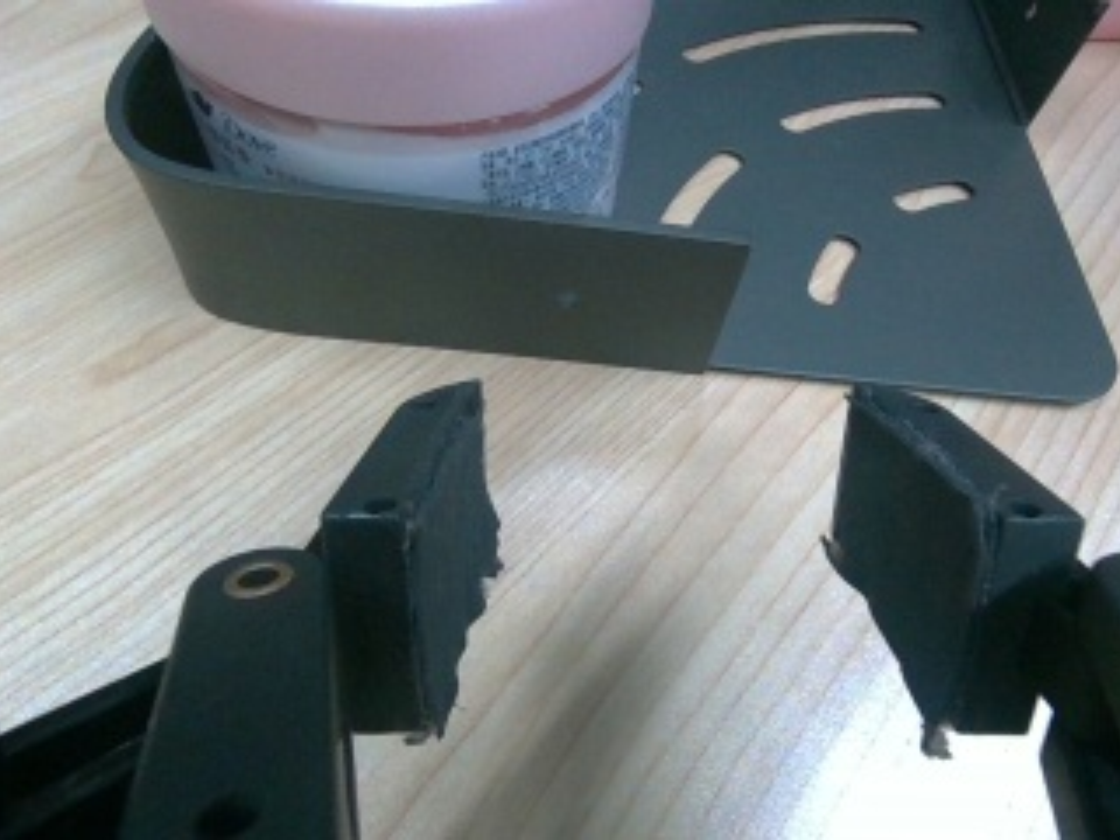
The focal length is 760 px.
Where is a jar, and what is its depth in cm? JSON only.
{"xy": [418, 96], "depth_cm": 11.9}
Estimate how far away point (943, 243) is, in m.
0.20
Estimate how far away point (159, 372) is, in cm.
15.7
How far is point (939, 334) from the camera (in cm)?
18.1
